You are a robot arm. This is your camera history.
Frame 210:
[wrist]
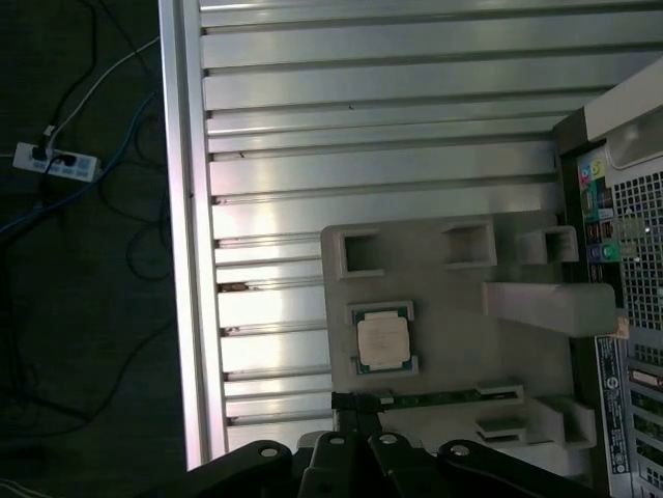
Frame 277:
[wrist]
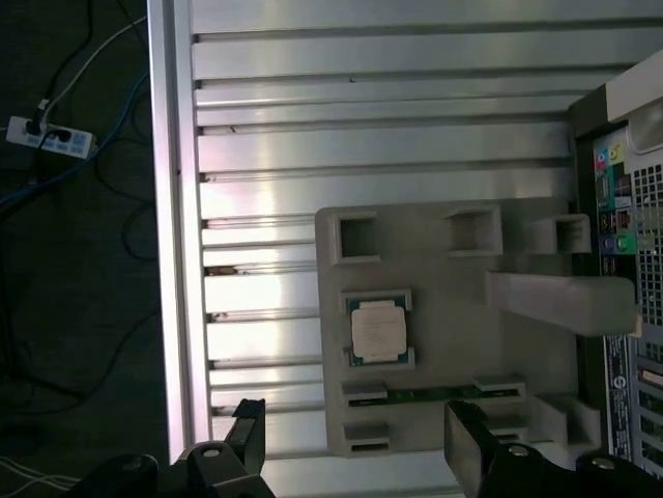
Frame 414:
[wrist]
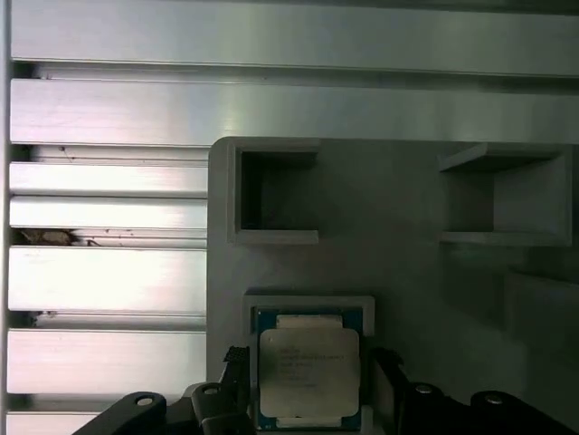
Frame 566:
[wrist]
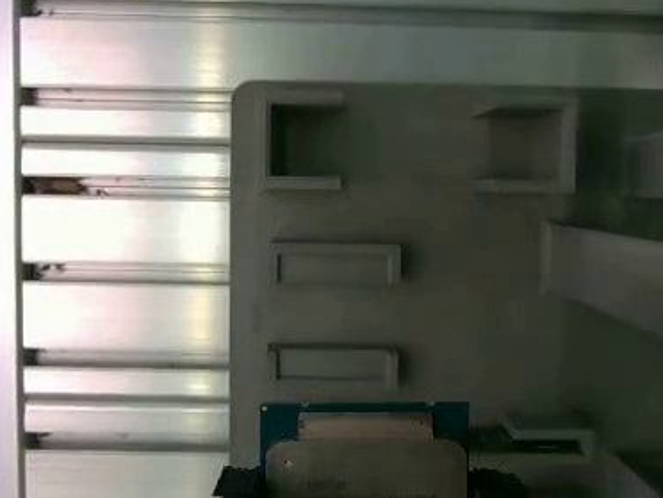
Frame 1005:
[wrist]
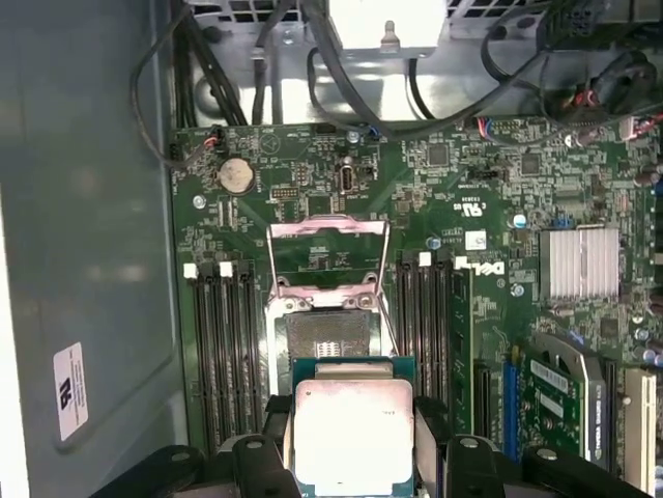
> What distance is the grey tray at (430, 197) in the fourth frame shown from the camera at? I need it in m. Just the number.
0.317
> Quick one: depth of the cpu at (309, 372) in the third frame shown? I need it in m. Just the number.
0.152
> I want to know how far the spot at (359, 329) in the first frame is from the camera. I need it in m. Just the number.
0.349
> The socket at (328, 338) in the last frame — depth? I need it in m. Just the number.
0.254
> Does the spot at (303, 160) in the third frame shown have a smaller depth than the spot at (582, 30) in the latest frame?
Yes
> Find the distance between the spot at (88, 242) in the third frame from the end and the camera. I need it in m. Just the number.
0.173
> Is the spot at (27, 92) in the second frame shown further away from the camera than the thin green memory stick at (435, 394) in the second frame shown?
Yes
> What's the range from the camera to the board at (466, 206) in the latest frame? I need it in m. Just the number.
0.255
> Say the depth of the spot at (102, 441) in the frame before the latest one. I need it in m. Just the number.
0.334
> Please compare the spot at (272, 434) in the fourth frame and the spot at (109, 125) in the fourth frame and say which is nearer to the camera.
spot at (272, 434) in the fourth frame
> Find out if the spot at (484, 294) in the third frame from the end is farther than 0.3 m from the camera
No
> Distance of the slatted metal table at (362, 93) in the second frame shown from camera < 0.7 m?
Yes
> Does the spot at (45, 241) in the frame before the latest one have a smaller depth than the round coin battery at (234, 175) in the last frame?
No
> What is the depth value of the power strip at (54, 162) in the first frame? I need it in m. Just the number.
1.165
